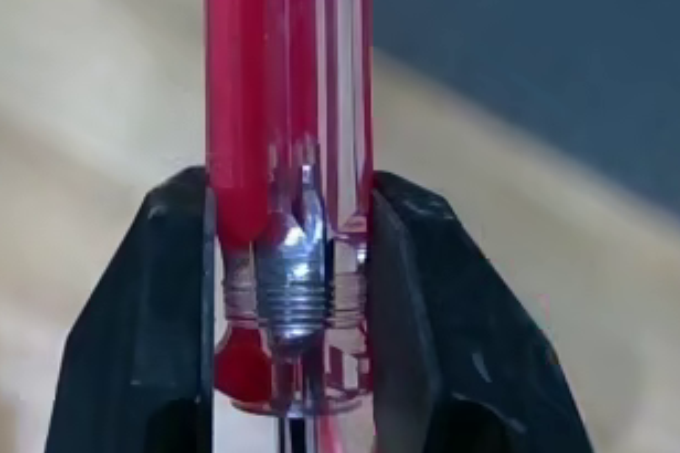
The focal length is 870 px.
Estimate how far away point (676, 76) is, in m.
0.307
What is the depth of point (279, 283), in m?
0.115
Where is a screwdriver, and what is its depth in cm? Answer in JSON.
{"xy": [288, 87], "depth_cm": 11.6}
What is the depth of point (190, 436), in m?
0.084
